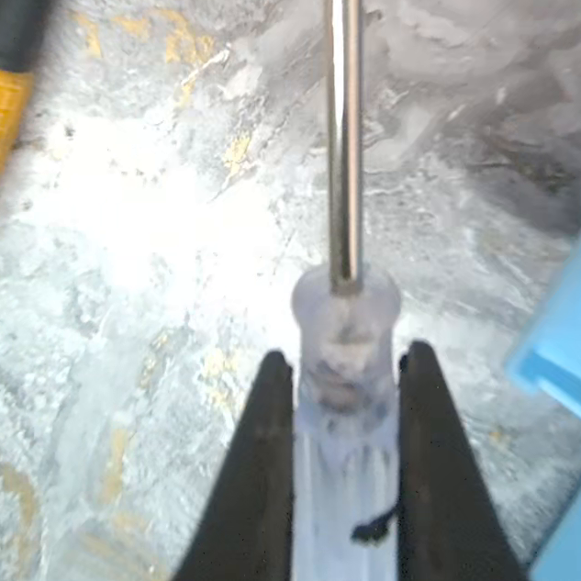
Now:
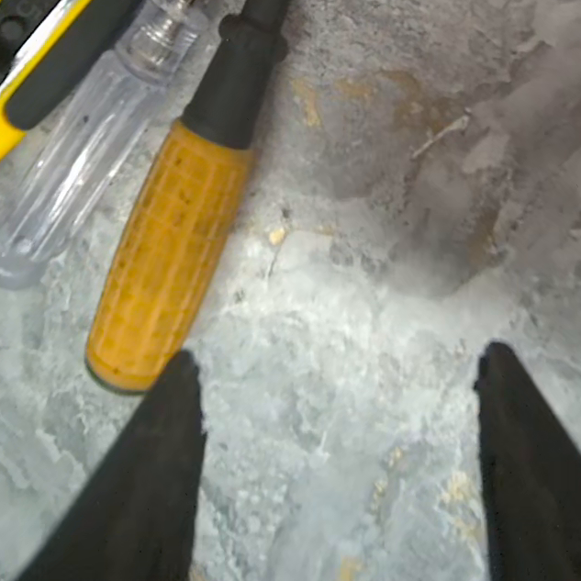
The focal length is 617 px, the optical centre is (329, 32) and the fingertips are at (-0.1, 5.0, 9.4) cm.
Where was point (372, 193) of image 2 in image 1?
[145, 116]
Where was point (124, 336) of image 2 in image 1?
out of view
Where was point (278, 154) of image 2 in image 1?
[62, 79]
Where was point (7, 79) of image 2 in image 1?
out of view
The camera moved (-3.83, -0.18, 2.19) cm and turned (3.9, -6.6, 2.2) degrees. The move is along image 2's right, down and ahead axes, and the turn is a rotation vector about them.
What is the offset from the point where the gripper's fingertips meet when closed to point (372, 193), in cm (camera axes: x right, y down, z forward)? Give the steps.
Same point in image 1: (145, 116)
Lens distortion: small
With the camera's turn undone = (145, 116) rotated by (-3.9, 6.6, -2.2) degrees = (223, 162)
Shift in x = 223 - 372 = -149 px
Pixels from centre = 223 - 329 = -106 px
Depth = (focal length · move right - pixels from centre · move ahead) / shift = (617 · (-3.83) - (-106) · 2.19) / (-149) = (-2363.11 - (-232.14)) / (-149) = -2130.97 / (-149) = 14.3 cm
Right of the camera ≈ 1.0 cm
Down from the camera ≈ 3.5 cm
Offset = (right, down, depth) - fingertips = (1.0, 3.5, 14.3) - (-0.1, 5.0, 9.4) = (1.1, -1.5, 4.9) cm
Between the fingers? no
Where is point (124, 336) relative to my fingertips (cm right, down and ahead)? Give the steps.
Same point in image 1: out of view, so can't triangulate
Depth by eye ≈ 13.0 cm
Right of the camera ≈ -4.3 cm
Down from the camera ≈ 6.0 cm
Offset = (right, down, depth) - fingertips = (-4.3, 6.0, 13.0) - (-0.1, 5.0, 9.4) = (-4.2, 1.0, 3.6) cm
Between the fingers? no
